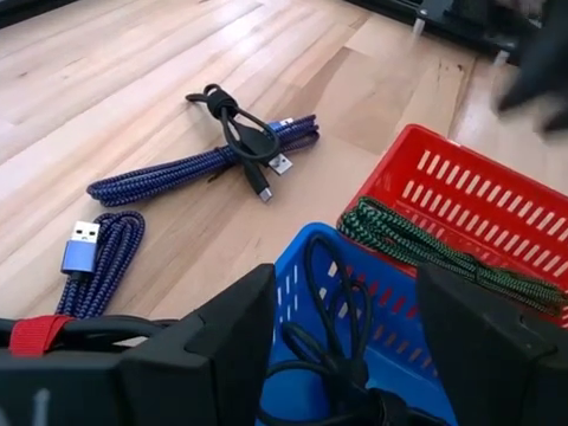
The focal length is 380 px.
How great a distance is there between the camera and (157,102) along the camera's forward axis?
1.037ft

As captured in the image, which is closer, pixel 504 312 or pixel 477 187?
pixel 504 312

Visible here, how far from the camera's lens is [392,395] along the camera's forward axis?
15.9 cm

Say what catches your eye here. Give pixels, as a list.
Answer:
- green braided cable (441, 256)
- black cable (329, 326)

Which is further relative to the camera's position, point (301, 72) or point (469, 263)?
point (301, 72)

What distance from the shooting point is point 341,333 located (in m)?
0.198

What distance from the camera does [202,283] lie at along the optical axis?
219 mm

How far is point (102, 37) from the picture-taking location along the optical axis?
36.7cm

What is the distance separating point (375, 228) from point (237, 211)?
0.380ft

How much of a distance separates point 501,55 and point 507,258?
312 mm

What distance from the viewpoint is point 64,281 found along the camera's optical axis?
0.211 metres

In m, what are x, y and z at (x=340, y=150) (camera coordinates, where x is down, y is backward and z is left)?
(-0.050, -0.307, -0.046)

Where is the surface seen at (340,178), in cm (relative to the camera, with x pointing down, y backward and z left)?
(-2.6, -28.7, -4.3)

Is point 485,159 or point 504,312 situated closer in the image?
point 504,312

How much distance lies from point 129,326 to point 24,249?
110 millimetres

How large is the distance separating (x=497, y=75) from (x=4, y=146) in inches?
18.76

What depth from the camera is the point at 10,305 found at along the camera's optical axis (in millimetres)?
200

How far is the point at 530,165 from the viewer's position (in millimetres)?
327
